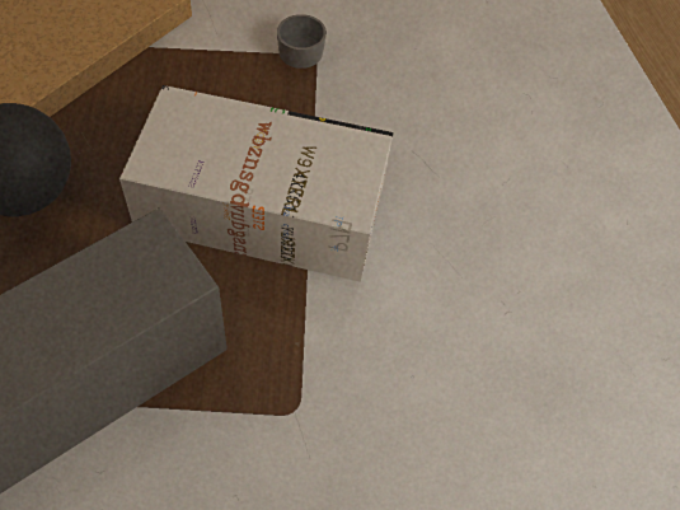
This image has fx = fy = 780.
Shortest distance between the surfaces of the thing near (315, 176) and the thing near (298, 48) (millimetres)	90
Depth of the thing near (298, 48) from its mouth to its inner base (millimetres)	19
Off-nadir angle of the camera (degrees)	30
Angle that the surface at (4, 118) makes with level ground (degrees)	10
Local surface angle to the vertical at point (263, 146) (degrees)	90
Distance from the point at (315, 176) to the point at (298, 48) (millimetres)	149
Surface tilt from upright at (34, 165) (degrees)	33
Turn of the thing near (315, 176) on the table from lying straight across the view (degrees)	12
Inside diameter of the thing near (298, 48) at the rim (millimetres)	33
